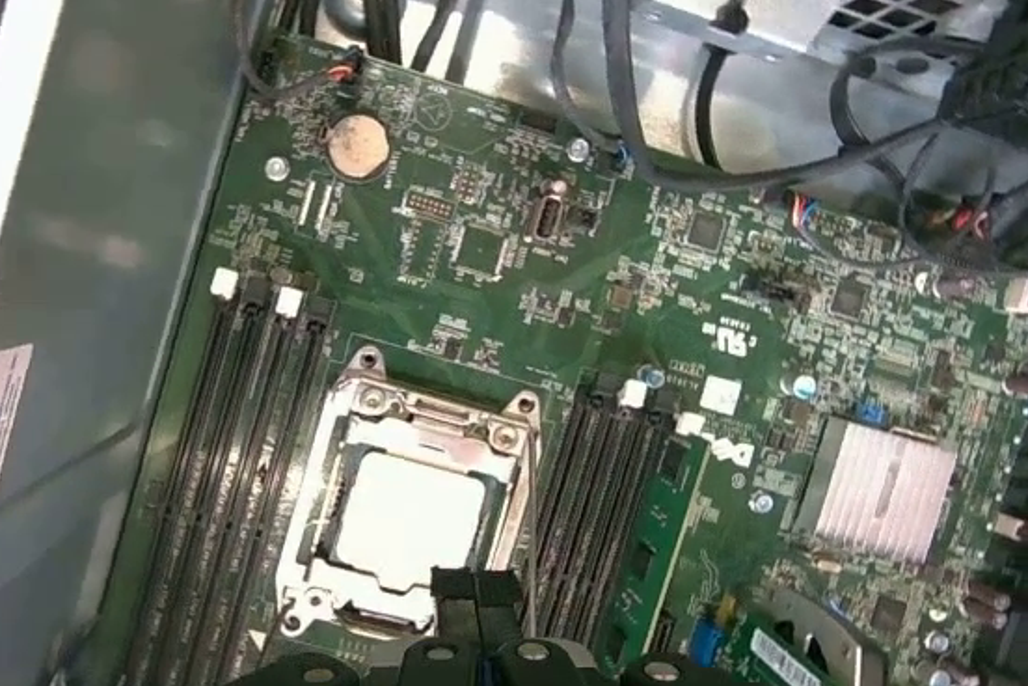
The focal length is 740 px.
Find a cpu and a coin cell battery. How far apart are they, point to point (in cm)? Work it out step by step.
Cpu: at (412, 511), depth ≈ 24.8 cm
Coin cell battery: at (356, 146), depth ≈ 24.2 cm
Difference in the image plane ≈ 12.3 cm
Depth difference = 24.8 - 24.2 = 0.6 cm
Total distance = sqrt(difference in the image plane^2 + depth difference^2) = sqrt(12.3^2 + 0.6^2) = 12.3 cm
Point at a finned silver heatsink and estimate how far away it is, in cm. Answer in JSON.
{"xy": [885, 487], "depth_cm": 25.6}
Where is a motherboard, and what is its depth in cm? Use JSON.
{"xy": [472, 265], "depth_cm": 25.4}
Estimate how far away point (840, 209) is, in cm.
26.3
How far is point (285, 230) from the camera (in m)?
0.248
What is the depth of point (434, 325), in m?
0.254
